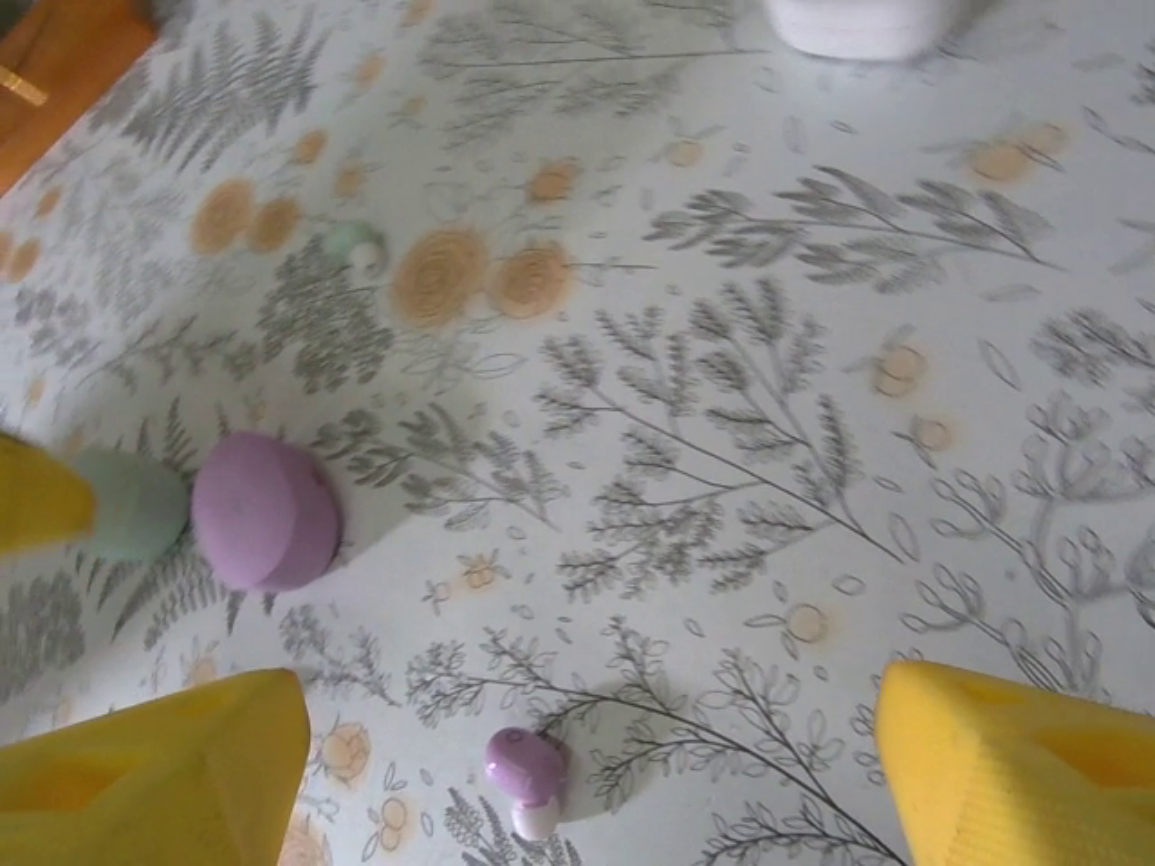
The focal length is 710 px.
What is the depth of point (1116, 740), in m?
0.07
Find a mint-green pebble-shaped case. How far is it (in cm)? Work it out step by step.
Location: (132, 504)
Edge pixels: (121, 561), (132, 453)
Span in pixels = sqrt((132 - 121)**2 + (561 - 453)**2) = 109 px
Physical span ~ 4.1 cm
Distance = focal length * physical span / span in pixels = 710 * 4.1 / 109 = 26.7 cm
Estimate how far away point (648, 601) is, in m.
0.19
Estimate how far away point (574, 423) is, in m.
0.21
